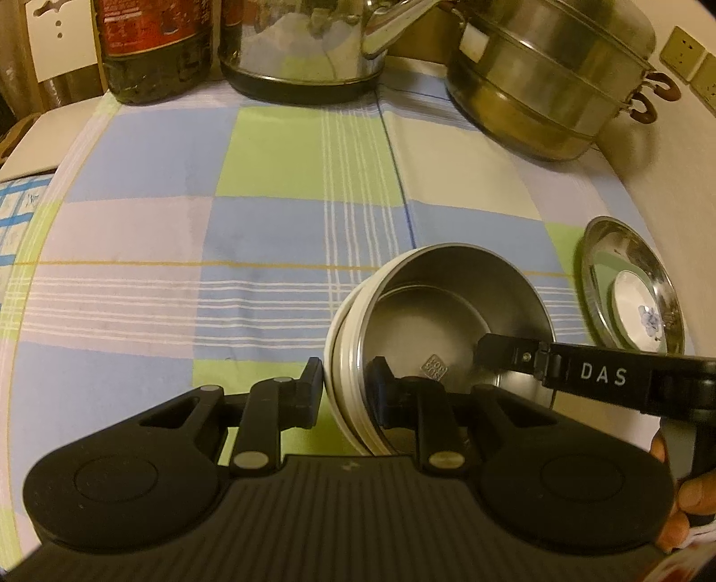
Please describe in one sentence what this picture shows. A black gripper is positioned at a metal-lined bowl tipped on its side on a checked tablecloth, with metal cookware and a large container standing further back.
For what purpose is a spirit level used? A spirit level is used to check whether a surface is horizontal or vertical.
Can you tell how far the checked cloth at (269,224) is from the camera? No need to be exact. About 269 millimetres.
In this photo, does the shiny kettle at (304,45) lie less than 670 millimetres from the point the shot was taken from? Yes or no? Yes.
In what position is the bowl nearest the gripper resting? Tipped on its side
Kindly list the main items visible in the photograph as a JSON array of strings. ["metal-lined bowl", "shiny kettle", "stacked steel steamer pot", "container with a red label", "oval metal dish", "small white dish", "checked tablecloth", "wall sockets", "black gripper", "hand"]
